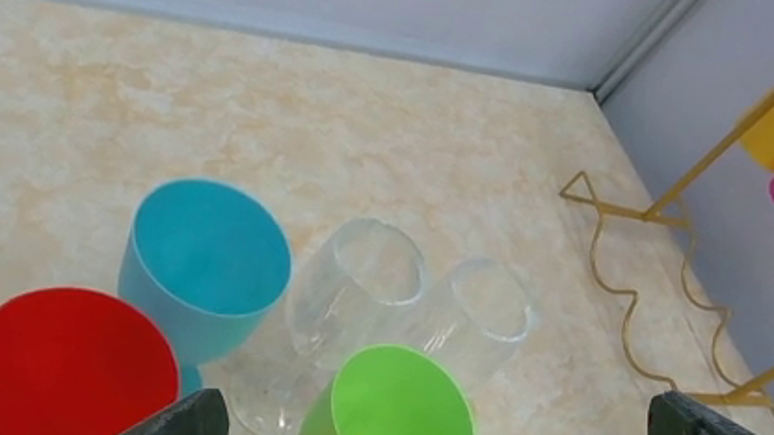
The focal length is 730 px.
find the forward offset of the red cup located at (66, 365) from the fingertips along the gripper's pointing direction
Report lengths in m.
Roughly 0.120 m ahead of the tips.

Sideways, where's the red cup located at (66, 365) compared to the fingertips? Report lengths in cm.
Maybe 17.7 cm left.

